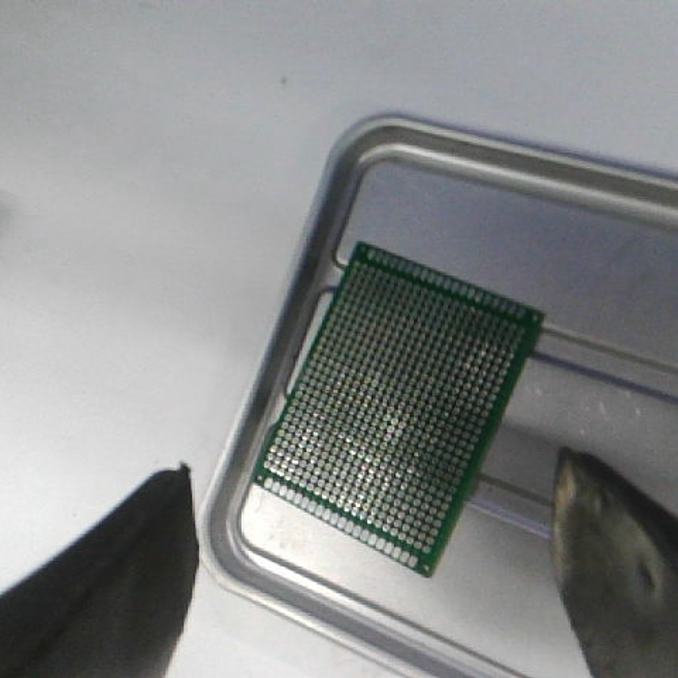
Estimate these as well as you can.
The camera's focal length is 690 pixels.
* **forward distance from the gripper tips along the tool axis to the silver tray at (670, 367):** 3 in.
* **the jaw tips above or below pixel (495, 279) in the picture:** Below.
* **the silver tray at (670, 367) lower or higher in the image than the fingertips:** Higher.
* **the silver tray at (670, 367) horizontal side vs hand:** Right.
